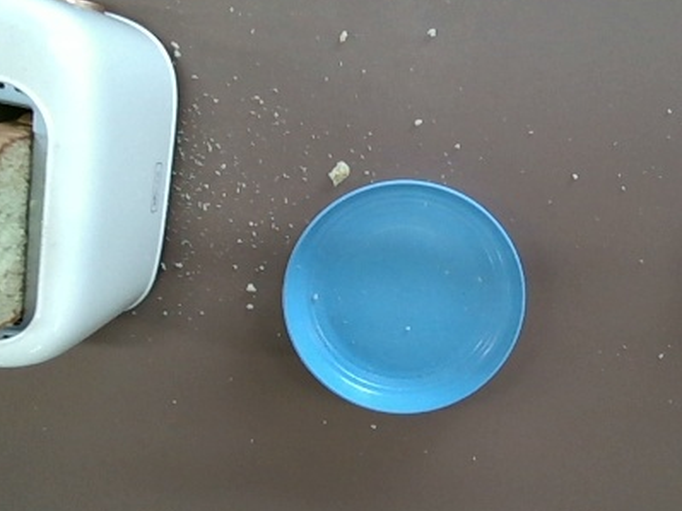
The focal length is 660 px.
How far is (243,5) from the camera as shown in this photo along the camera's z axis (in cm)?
52.6

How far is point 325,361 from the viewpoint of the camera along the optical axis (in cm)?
56.6

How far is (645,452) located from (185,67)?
1.716 feet

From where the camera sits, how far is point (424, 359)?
1.874 feet

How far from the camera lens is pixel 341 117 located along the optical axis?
1.769ft

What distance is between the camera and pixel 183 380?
23.37 inches

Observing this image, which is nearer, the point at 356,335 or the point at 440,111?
the point at 440,111

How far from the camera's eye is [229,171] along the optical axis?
55.4cm

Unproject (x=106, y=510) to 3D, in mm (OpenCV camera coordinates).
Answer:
(-214, 235, 625)

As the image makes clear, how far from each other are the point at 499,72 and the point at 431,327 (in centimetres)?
21.8

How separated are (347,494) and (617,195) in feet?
1.186

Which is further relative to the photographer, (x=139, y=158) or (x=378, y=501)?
(x=378, y=501)

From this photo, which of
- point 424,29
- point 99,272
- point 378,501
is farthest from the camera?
point 378,501

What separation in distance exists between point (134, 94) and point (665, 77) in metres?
0.403

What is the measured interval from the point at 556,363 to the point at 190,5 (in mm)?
421

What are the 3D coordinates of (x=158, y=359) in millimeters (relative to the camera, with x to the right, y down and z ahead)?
(-157, 91, 590)

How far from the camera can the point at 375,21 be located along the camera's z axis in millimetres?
523

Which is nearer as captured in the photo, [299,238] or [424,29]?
[424,29]

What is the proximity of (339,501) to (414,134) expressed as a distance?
1.119ft

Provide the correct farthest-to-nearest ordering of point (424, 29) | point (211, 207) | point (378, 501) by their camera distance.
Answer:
point (378, 501)
point (211, 207)
point (424, 29)

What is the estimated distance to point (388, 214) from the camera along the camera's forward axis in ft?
1.783

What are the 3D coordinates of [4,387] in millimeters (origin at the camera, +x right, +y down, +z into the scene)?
(-290, 115, 603)

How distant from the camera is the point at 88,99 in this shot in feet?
1.287
